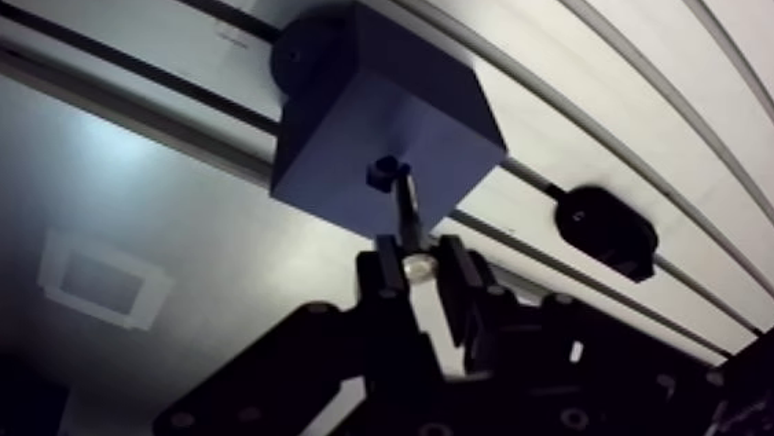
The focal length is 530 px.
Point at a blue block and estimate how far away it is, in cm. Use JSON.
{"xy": [387, 98], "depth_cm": 19.5}
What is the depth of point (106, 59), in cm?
25.9
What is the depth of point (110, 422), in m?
0.559
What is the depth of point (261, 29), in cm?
25.4
